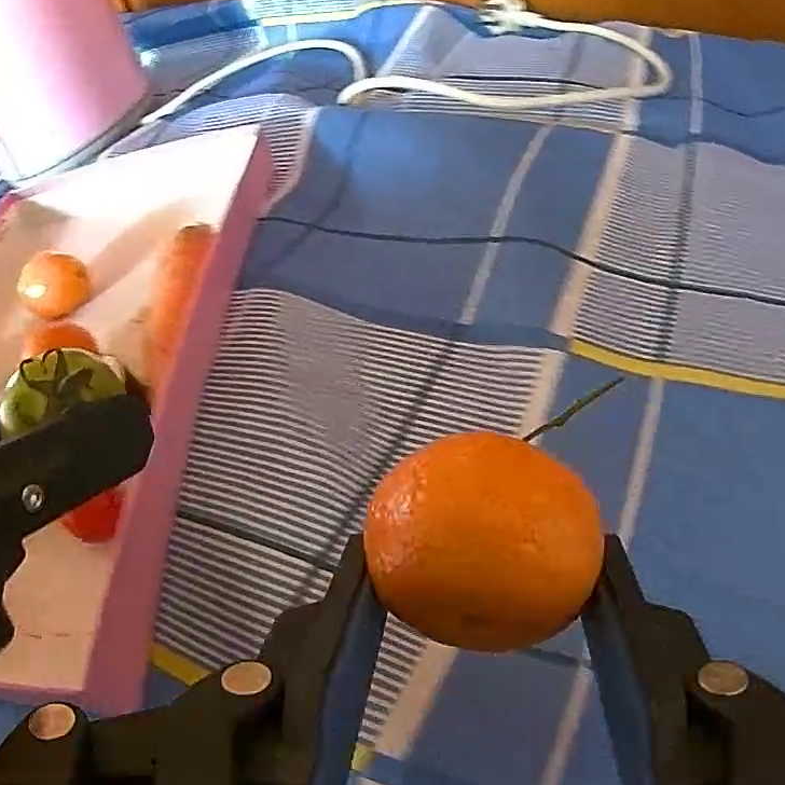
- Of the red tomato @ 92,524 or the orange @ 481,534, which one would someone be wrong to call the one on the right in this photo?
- The red tomato.
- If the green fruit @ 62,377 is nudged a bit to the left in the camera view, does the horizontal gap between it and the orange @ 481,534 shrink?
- No.
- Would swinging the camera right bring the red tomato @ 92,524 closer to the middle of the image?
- No.
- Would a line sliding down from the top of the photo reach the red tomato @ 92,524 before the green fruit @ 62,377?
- No.
